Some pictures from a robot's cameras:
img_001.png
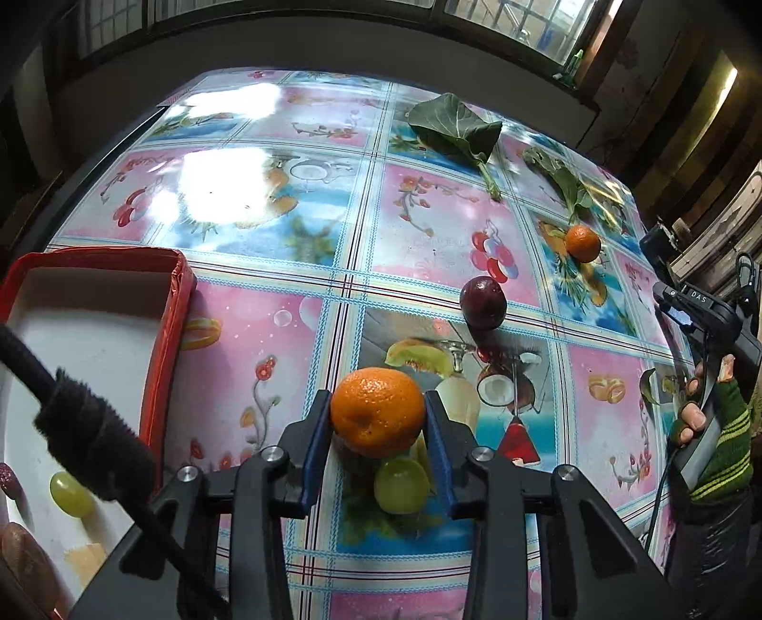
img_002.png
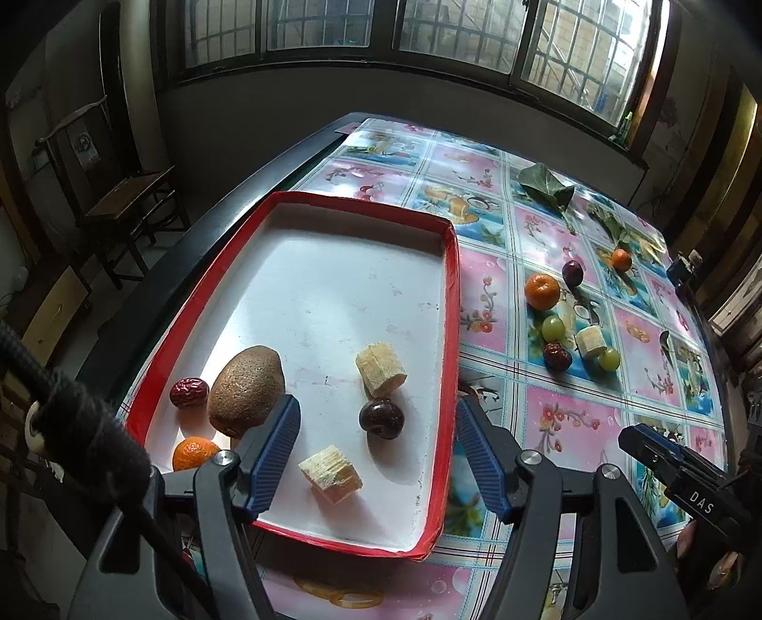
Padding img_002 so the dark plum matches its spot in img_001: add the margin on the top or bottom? Bottom.
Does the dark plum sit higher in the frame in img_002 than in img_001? No.
